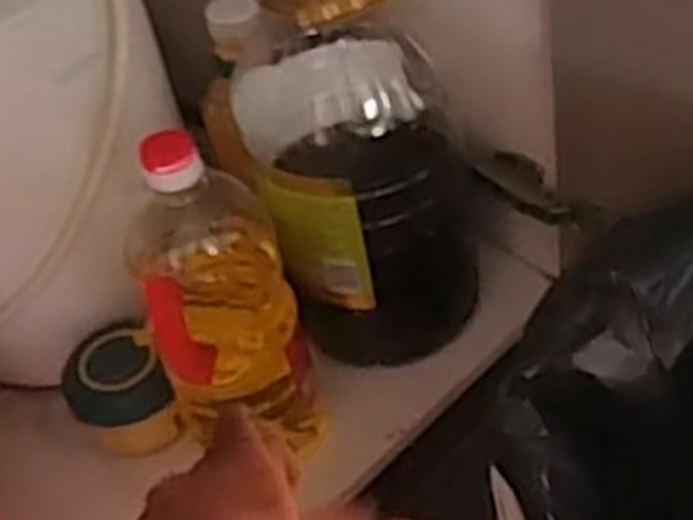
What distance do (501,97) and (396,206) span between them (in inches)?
4.38

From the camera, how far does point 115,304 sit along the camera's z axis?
88.8cm

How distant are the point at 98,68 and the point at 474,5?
0.255m

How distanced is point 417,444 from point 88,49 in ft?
1.201

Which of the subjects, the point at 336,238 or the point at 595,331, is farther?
the point at 336,238

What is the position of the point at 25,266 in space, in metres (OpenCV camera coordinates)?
(-0.226, 0.004, 0.858)

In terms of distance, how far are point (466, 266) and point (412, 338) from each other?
6.9 cm

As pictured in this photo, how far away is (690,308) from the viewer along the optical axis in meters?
0.580

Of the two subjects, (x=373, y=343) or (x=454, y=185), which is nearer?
(x=454, y=185)

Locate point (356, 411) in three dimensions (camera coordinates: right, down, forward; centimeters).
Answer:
(0.9, 11.8, 90.3)

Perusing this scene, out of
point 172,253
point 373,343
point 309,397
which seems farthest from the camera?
point 373,343

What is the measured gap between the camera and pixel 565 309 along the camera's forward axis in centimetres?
56.4

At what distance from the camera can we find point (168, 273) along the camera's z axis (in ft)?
2.397

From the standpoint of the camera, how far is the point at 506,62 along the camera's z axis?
2.619 feet

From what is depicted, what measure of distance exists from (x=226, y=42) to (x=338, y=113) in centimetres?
13.8

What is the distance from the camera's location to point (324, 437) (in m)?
0.881

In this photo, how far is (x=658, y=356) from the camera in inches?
22.58

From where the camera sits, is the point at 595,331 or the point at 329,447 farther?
the point at 329,447

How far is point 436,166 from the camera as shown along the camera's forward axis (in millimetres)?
805

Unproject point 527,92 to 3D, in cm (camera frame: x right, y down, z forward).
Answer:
(12.8, -11.9, 79.9)

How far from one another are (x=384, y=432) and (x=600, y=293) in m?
0.350

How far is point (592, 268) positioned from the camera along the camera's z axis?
58.1 cm

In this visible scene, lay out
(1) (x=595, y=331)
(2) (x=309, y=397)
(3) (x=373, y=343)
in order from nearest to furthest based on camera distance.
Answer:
1. (1) (x=595, y=331)
2. (2) (x=309, y=397)
3. (3) (x=373, y=343)
